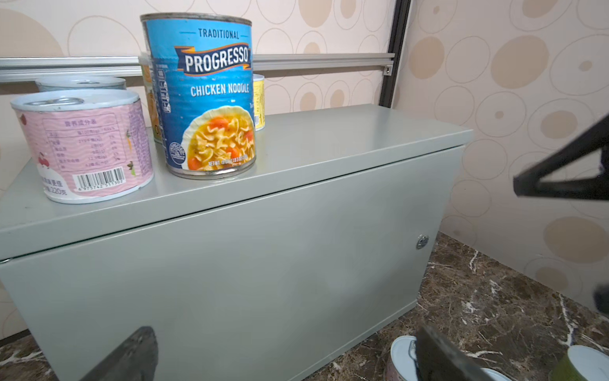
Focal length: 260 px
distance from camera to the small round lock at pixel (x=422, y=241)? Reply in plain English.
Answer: The small round lock at pixel (x=422, y=241) appears at a camera distance of 46.5cm.
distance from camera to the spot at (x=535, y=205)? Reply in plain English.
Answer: The spot at (x=535, y=205) appears at a camera distance of 68.7cm.
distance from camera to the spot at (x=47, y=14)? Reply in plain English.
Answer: The spot at (x=47, y=14) appears at a camera distance of 35.4cm.
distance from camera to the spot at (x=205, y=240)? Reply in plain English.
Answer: The spot at (x=205, y=240) appears at a camera distance of 22.8cm.
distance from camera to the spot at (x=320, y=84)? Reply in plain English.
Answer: The spot at (x=320, y=84) appears at a camera distance of 73.3cm.
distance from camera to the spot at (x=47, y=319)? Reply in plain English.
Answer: The spot at (x=47, y=319) appears at a camera distance of 17.8cm.
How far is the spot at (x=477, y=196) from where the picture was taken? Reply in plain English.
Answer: From the viewpoint of this photo, the spot at (x=477, y=196) is 78.1cm away.
